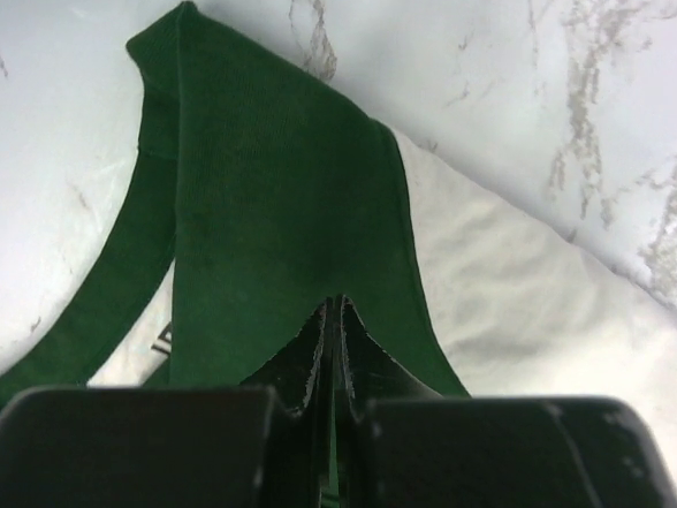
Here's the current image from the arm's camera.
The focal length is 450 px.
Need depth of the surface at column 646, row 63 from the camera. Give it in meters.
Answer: 0.157 m
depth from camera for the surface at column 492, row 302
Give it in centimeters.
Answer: 16.7 cm
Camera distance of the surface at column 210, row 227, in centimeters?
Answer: 15.6 cm
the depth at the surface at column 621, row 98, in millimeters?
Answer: 161 mm
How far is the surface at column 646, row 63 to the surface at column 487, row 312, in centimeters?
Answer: 10.4 cm
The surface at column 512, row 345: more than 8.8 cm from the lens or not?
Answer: yep
